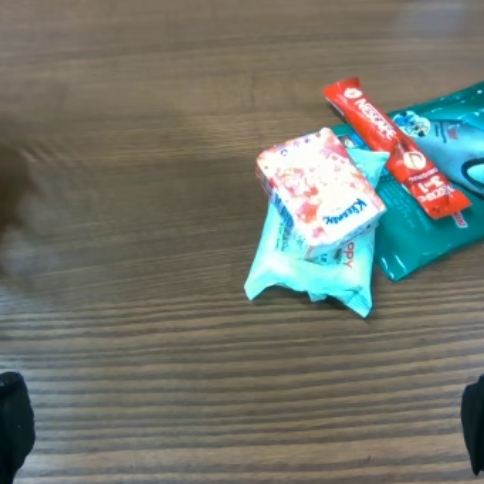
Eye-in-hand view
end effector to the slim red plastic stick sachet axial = 254 mm
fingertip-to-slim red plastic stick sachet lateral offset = right by 116 mm
